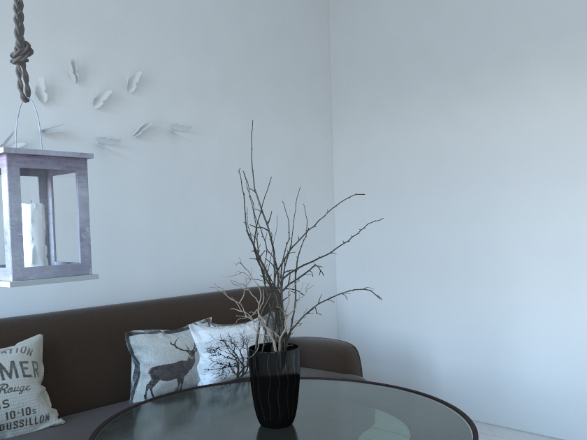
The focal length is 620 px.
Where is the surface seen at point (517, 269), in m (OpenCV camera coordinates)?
(1.24, 0.28, 3.45)

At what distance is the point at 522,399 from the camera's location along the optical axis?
343 centimetres

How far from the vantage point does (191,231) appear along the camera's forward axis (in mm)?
3460

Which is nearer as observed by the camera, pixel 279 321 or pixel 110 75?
pixel 279 321

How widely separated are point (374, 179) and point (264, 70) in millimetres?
1000

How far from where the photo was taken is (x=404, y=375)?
3969mm

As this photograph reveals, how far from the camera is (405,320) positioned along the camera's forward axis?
396 centimetres

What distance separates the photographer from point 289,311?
4.01 meters

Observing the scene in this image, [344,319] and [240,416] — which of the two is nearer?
[240,416]

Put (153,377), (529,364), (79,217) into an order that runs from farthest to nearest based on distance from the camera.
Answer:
(529,364), (153,377), (79,217)

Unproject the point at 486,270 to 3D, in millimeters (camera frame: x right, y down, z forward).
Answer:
(1108, 293, 3577)

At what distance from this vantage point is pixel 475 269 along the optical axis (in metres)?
3.62

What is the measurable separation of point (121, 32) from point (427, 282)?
2.27 metres

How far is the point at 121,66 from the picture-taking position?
10.4 ft

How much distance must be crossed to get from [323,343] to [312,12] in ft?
7.46

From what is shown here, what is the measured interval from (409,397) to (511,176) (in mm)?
1605

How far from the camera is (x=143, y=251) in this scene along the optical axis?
127 inches

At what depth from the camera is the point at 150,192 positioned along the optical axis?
10.8 ft

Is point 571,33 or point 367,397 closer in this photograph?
point 367,397

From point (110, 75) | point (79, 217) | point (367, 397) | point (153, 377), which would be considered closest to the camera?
point (79, 217)

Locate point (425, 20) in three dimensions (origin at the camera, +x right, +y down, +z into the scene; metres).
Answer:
(0.80, -1.21, 3.84)

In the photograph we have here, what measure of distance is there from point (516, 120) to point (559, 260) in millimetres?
798

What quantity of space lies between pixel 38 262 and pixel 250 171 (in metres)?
2.40
